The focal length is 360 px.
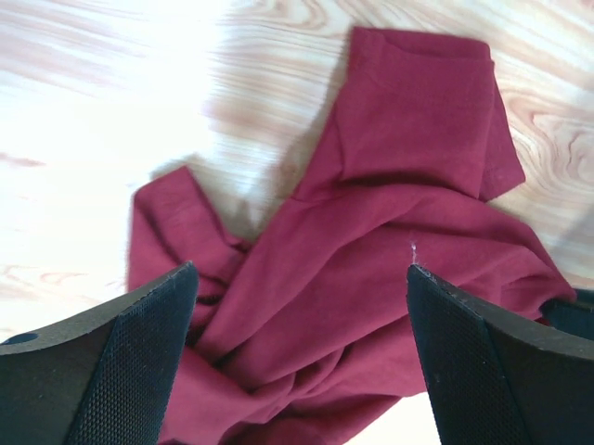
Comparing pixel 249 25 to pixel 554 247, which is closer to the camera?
pixel 249 25

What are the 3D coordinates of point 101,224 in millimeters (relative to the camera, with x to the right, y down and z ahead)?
(-135, 0, 241)

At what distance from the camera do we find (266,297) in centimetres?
23.3

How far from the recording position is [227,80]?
212 mm

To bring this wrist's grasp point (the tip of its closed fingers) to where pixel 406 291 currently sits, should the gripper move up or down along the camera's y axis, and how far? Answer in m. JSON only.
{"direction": "down", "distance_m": 0.024}

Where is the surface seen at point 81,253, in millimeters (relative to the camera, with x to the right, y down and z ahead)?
(-153, 20, 248)

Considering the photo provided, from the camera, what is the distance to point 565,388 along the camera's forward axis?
0.192 feet

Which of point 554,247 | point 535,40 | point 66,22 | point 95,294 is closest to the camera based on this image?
point 66,22

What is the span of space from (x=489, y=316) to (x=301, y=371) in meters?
0.199

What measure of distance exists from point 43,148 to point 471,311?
0.804 ft

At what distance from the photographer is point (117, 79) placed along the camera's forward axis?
0.673 ft

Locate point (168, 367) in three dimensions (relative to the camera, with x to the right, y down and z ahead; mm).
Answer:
(-44, 46, 117)

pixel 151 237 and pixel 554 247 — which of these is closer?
pixel 151 237

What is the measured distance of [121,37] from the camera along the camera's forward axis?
0.197m

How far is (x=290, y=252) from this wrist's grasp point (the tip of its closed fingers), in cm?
8.2

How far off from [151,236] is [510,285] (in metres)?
0.254

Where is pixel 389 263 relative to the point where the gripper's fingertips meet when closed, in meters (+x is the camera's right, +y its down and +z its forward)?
(0.058, 0.005, 0.090)

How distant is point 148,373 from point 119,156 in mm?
164

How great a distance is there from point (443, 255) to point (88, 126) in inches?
9.23

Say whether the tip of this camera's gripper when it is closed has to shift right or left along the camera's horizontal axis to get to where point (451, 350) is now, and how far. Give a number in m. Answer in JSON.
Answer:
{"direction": "right", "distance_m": 0.043}

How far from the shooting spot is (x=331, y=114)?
0.223 meters

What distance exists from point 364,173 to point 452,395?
148 millimetres

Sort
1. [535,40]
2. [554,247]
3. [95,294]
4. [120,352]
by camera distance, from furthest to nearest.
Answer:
[554,247] → [95,294] → [535,40] → [120,352]

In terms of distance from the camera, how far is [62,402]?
0.217 ft

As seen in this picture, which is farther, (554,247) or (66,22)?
(554,247)

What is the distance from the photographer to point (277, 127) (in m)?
0.227

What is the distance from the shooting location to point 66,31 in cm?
19.2
